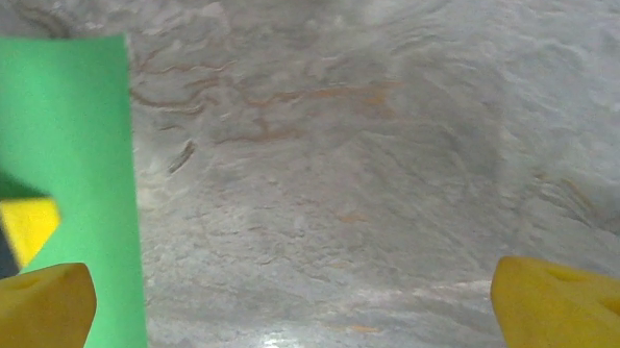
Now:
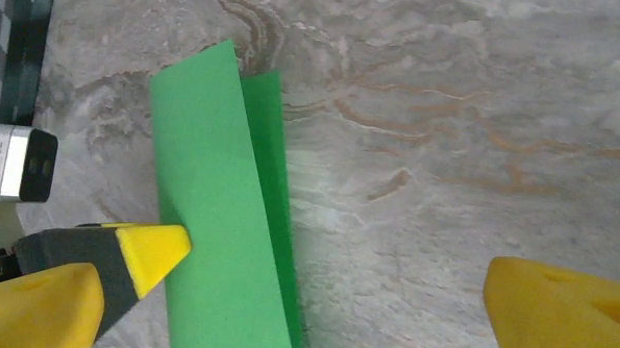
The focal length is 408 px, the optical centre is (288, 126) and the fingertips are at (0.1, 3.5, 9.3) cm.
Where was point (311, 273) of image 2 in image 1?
[142, 251]
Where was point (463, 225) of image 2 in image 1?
[239, 176]
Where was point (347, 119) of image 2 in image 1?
[142, 105]
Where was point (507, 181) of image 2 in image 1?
[260, 132]
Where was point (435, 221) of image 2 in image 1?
[219, 178]
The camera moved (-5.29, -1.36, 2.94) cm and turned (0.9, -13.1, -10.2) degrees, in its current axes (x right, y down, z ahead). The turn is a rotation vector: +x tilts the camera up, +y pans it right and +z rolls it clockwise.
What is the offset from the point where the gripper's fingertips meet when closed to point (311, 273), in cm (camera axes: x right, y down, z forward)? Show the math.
Match in image 1: (142, 251)
Lens distortion: small
With the camera's turn undone = (142, 251) rotated by (-0.9, 13.1, 10.2) degrees = (221, 232)
Shift in x = 221 - 311 = -90 px
Pixels from centre = 221 - 288 = -67 px
Depth = (focal length · move right - pixels from centre · move ahead) / shift = (408 · (-5.29) - (-67) · 2.94) / (-90) = (-2158.32 - (-196.98)) / (-90) = -1961.34 / (-90) = 21.8 cm
Right of the camera = (x - centre x) · depth / focal length = (311 - 288) · 21.8 / 408 = 1.2 cm
Down from the camera = (y - centre y) · depth / focal length = (273 - 126) · 21.8 / 408 = 7.9 cm
Offset = (right, down, depth) - fingertips = (1.2, 7.9, 21.8) - (0.1, 3.5, 9.3) = (1.1, 4.4, 12.5) cm
Between the fingers? no
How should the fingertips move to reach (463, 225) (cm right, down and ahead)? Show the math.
Match in image 1: (239, 176)
Lens distortion: small
With the camera's turn undone = (239, 176) rotated by (-0.9, 13.1, 10.2) degrees = (324, 181)
Shift in x = 324 - 463 = -139 px
Pixels from centre = 324 - 288 = 36 px
Depth = (focal length · move right - pixels from centre · move ahead) / shift = (408 · (-5.29) - 36 · 2.94) / (-139) = (-2158.32 - 105.84) / (-139) = -2264.16 / (-139) = 16.3 cm
Right of the camera = (x - centre x) · depth / focal length = (463 - 288) · 16.3 / 408 = 7.0 cm
Down from the camera = (y - centre y) · depth / focal length = (225 - 126) · 16.3 / 408 = 4.0 cm
Offset = (right, down, depth) - fingertips = (7.0, 4.0, 16.3) - (0.1, 3.5, 9.3) = (6.9, 0.5, 7.0) cm
Between the fingers? no
